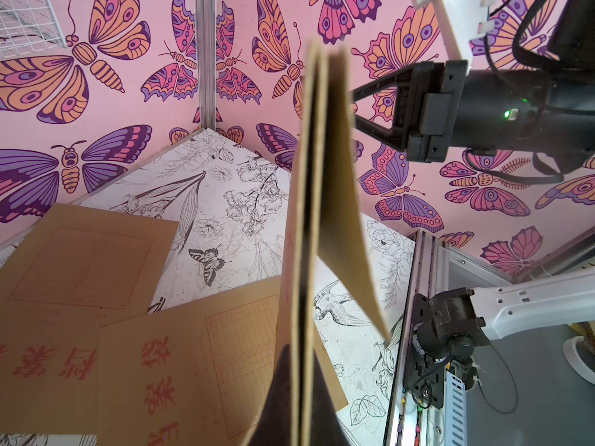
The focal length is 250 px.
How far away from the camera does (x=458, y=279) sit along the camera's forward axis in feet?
2.111

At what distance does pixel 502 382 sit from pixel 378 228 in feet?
1.290

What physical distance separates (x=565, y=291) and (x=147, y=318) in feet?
2.070

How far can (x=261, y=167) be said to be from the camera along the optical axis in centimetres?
73.7

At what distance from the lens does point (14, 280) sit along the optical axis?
0.410 metres

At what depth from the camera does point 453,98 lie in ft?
0.581

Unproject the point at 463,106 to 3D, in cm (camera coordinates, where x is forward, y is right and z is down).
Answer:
(19.3, 13.0, -8.6)

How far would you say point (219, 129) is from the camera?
32.81 inches

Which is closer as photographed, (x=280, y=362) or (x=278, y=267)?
(x=280, y=362)

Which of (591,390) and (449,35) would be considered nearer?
(449,35)

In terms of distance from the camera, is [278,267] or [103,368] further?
[278,267]

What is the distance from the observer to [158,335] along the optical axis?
0.415 metres

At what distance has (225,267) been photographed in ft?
1.710

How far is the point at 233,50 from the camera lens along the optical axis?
0.654 metres

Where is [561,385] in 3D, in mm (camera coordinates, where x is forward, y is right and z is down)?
(532, 560, 322)

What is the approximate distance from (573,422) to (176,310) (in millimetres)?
784

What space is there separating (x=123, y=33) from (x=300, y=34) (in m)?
0.359

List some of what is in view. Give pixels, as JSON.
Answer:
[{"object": "file bag", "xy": [335, 185]}]
